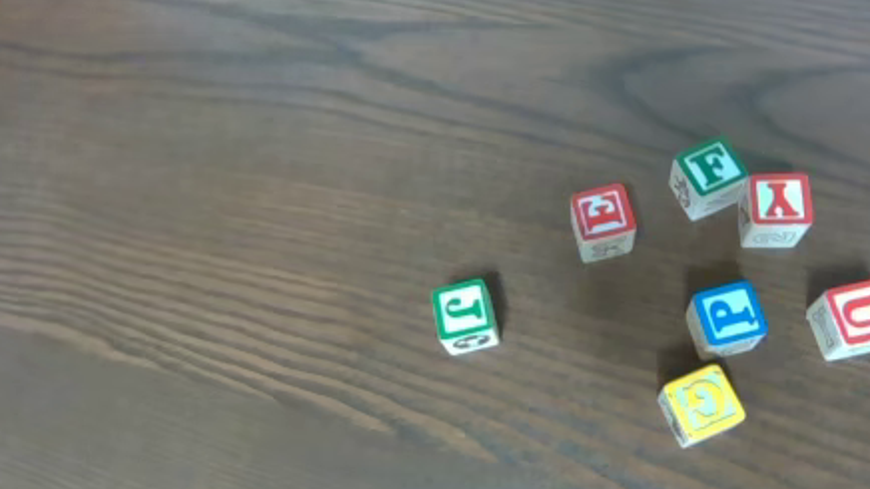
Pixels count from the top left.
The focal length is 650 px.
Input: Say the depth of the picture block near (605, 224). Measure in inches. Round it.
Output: 14 in
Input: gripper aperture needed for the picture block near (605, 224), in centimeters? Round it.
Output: 3 cm
